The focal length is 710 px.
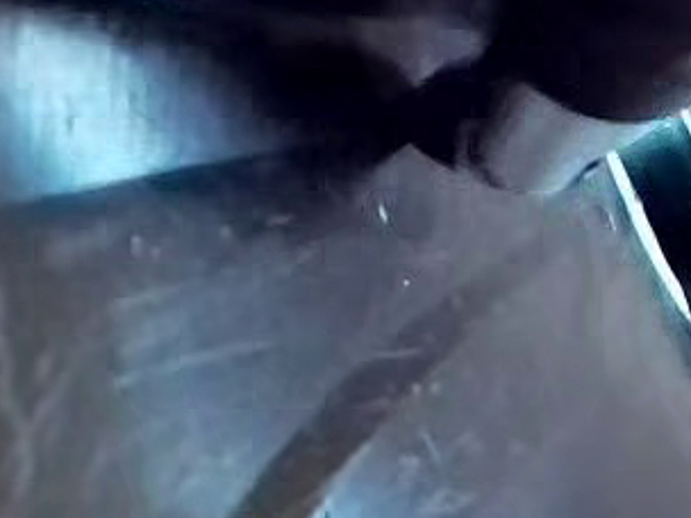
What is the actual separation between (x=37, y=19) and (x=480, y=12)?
0.081m

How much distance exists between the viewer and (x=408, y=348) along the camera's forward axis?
11.8 centimetres

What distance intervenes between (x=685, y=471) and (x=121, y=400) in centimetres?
14.6

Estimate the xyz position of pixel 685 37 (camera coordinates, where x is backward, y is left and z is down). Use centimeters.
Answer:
(-7.7, -3.5, -2.4)

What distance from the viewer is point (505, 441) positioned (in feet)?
0.447

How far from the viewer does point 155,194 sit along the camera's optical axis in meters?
0.097

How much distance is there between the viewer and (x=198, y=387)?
8.6 cm

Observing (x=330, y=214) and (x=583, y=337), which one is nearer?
(x=330, y=214)

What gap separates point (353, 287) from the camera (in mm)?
109

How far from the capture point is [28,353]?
2.85 inches

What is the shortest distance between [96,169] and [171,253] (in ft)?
0.049

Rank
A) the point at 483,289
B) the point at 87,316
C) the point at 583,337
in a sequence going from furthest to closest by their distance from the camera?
the point at 583,337, the point at 483,289, the point at 87,316

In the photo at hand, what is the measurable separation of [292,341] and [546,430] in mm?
74

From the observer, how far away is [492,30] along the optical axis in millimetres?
125

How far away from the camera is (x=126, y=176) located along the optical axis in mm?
94

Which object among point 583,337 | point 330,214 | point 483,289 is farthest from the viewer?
point 583,337

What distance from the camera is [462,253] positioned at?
0.440ft

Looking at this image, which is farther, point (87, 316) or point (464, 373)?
point (464, 373)

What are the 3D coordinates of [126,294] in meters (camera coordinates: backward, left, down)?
(-0.088, 0.028, 0.004)

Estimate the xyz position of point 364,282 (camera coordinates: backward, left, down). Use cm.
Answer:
(-11.2, -0.3, 0.4)

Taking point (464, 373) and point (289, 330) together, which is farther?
point (464, 373)

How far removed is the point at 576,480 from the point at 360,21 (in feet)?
0.331

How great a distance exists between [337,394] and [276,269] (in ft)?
0.064
